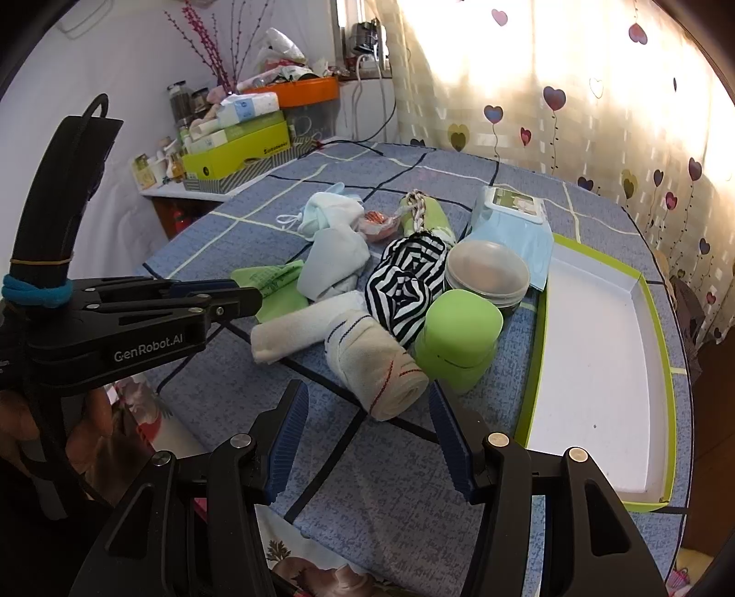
foreground pick, the striped cloth at (x=404, y=285) vs the green jar at (x=460, y=335): the green jar
distance camera to the empty green-edged tray at (x=597, y=358): 19.7 cm
range to the spot at pixel (x=556, y=272): 27.7 cm
camera-to-lidded tub at (x=487, y=276) distance: 19.9 cm
the stitched roll at (x=377, y=368) camera distance: 17.1 cm
